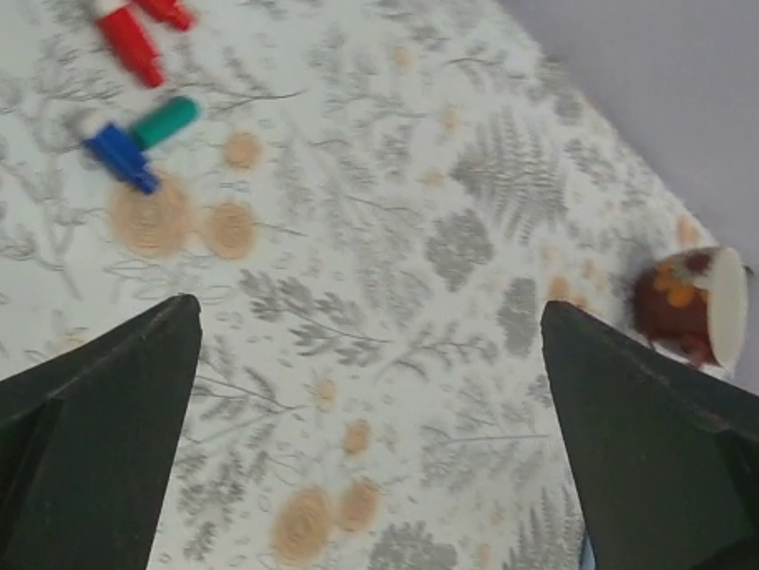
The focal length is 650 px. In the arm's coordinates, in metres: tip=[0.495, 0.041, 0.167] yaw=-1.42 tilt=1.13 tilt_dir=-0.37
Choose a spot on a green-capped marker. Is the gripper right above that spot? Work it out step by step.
Green-capped marker: pixel (161, 123)
Going straight down, the gripper lands at: (79, 284)
Offset right in the image ≈ 0.029 m
Offset up in the image ≈ 0.066 m
Image right, in the arm's axes = (cos(yaw), sin(yaw)) = (cos(-1.42), sin(-1.42)) = (0.150, -0.989)
Image up, in the arm's axes = (-sin(yaw), cos(yaw)) = (0.989, 0.150)
Move = offset right * image right + offset up * image up = 0.029 * (0.150, -0.989) + 0.066 * (0.989, 0.150) = (0.070, -0.019) m
Goal = tip + move = (0.495, 0.041) + (0.070, -0.019) = (0.565, 0.022) m
Length of the move = sqrt(0.070^2 + (-0.019)^2) = 0.073 m
Lined up (within 0.02 m)? 0.073 >= 0.02, so no
